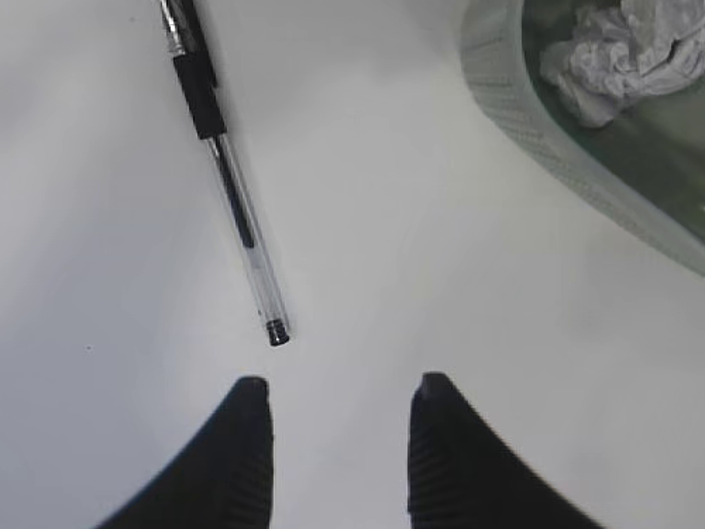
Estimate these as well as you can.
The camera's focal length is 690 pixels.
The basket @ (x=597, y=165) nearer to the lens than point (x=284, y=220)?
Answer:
yes
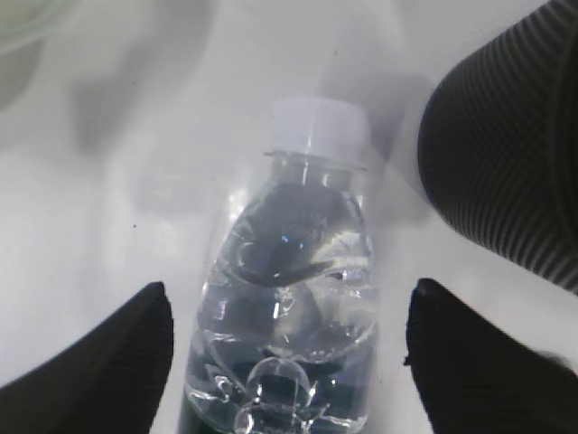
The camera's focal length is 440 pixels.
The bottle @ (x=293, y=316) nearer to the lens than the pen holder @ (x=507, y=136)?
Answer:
no
